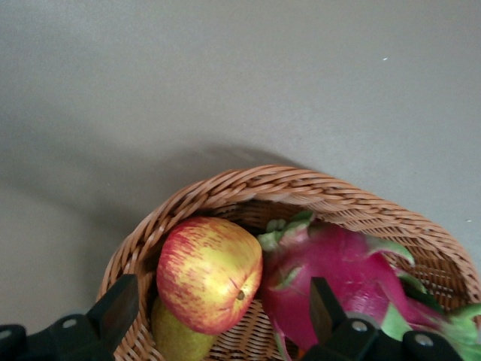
(1) Could you estimate how far the apple is from the camera? Measure in centimeters.
Solution: 17.2 centimetres
(2) Would a 5 centimetres slot accommodate the apple widthwise? (Y/N)
Solution: N
(3) Give an estimate of the distance between the green-yellow pear located at x=176, y=343 and the apple located at x=210, y=274. Measure in centimeters.
Solution: 8.8 centimetres
(4) Say the depth of the green-yellow pear. Measure in centimeters.
Solution: 22.0 centimetres
